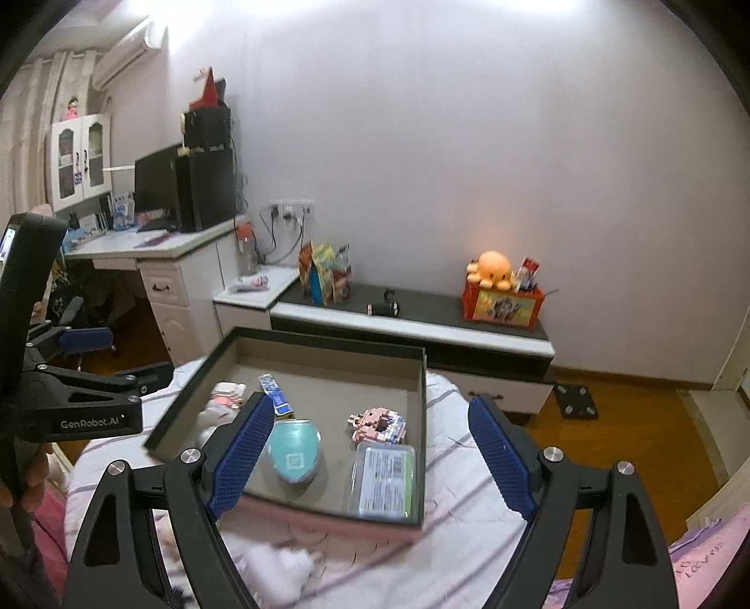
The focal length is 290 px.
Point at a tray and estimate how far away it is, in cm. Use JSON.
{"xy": [329, 379], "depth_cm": 39.2}
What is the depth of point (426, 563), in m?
0.186
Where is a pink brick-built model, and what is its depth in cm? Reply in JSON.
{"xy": [384, 426], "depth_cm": 30.5}
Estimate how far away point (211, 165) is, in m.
1.009
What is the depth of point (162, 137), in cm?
116.6
